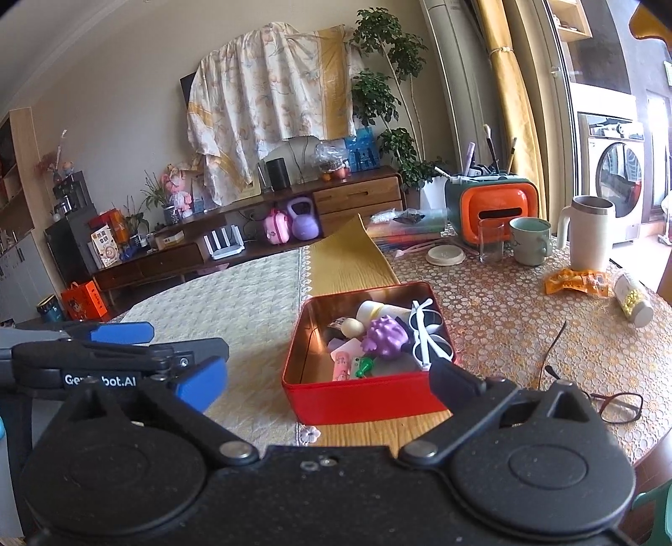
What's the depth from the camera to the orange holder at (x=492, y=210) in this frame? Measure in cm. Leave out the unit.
55.6

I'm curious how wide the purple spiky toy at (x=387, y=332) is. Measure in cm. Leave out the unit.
4.5

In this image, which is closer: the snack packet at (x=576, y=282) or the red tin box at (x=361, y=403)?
red tin box

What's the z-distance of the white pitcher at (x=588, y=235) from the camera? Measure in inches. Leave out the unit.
15.2

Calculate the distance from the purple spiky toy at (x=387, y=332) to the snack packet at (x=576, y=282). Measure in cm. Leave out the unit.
34.9

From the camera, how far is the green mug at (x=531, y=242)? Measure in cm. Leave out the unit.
47.8

